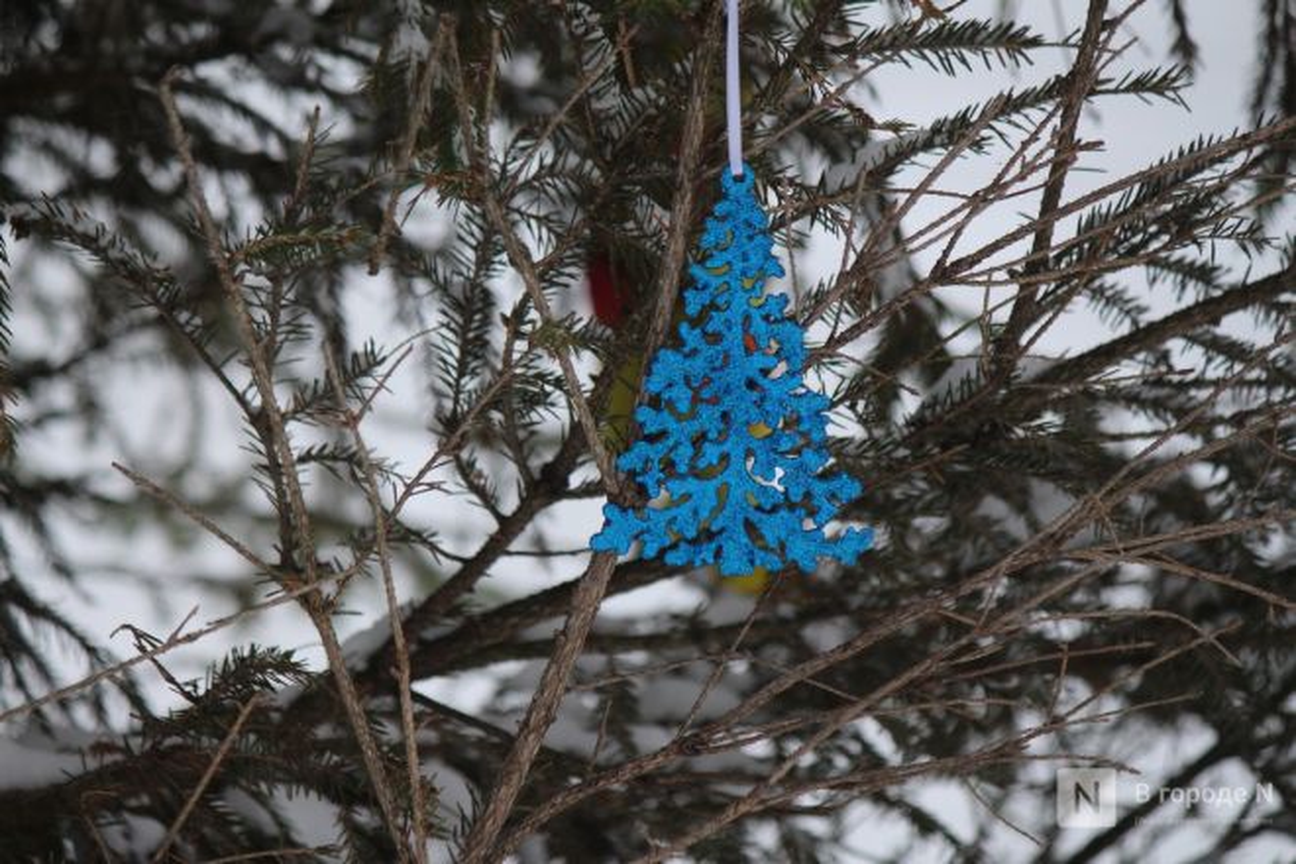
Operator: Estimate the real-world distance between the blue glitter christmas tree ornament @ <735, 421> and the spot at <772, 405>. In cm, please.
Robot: 1.2 cm
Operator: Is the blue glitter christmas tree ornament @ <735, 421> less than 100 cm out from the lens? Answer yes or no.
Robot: yes
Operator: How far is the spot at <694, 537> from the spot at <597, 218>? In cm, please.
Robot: 10.5 cm
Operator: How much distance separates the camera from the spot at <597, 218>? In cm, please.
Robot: 67.6 cm
